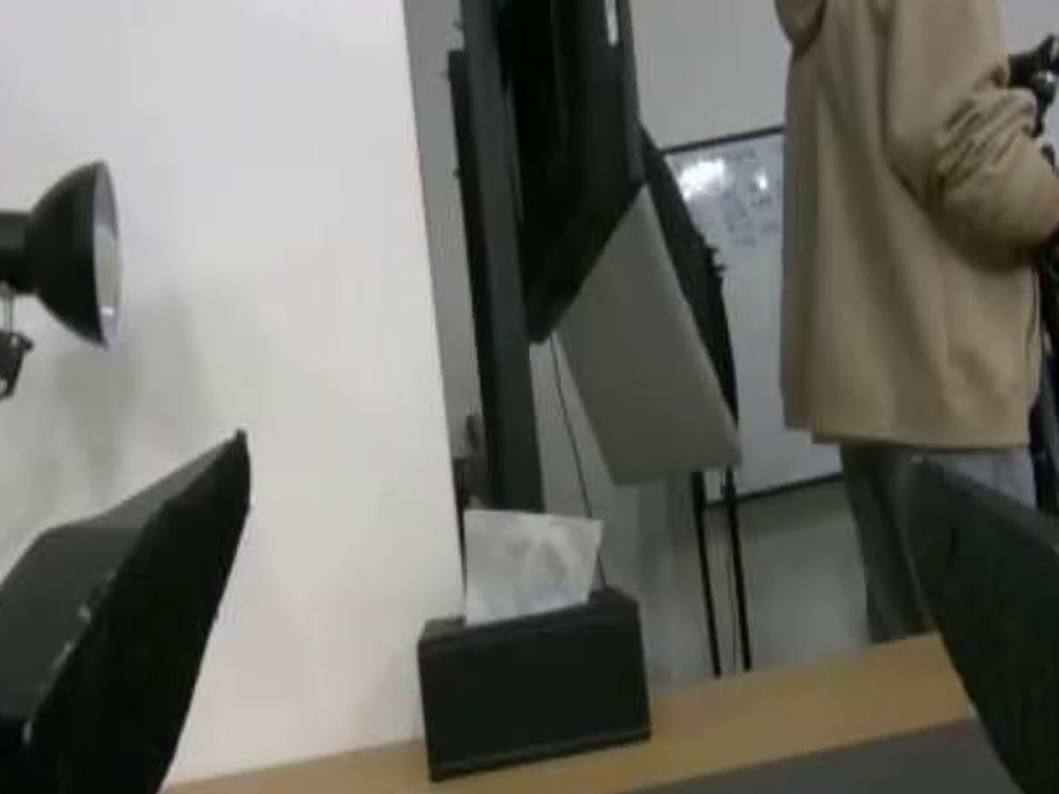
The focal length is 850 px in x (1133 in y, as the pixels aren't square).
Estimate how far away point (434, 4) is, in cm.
313.4
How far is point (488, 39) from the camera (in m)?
1.034
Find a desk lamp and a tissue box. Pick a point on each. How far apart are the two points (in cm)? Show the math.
Desk lamp: pixel (32, 251), depth ≈ 71.6 cm
Tissue box: pixel (535, 702), depth ≈ 73.7 cm
Difference across the image ≈ 52.0 cm
Depth difference = 73.7 − 71.6 = 2.1 cm
Total distance = √(difference across the image² + depth difference²) = √(52.0² + 2.1²) = 52.0 cm
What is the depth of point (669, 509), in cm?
297.1
